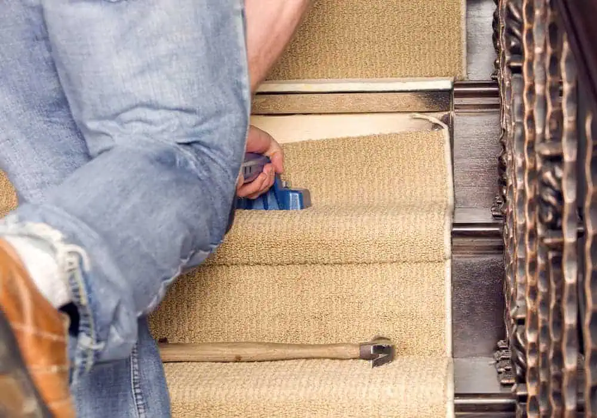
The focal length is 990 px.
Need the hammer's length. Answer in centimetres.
approximately 35 centimeters
